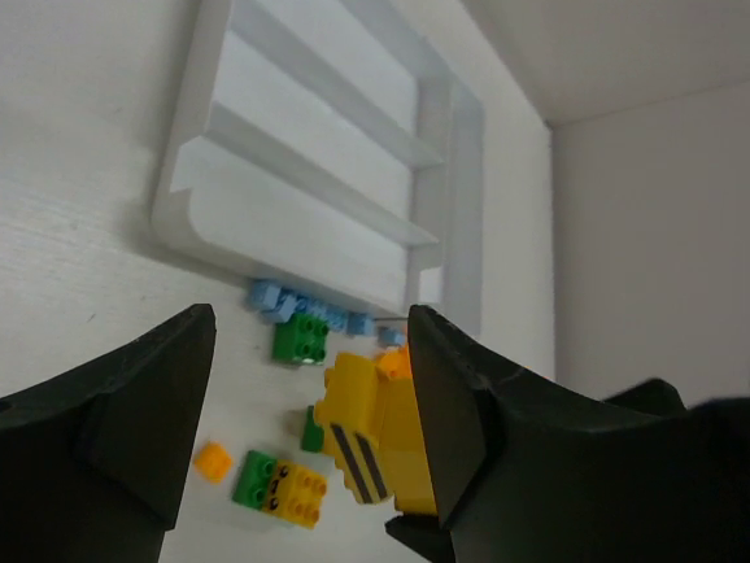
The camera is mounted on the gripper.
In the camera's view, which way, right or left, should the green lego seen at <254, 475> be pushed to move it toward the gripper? right
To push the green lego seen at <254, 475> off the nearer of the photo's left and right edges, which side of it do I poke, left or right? right
